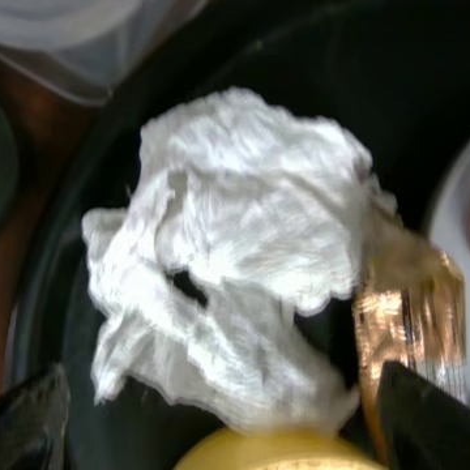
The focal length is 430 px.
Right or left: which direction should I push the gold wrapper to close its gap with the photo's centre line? left
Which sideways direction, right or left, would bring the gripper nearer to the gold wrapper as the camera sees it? right
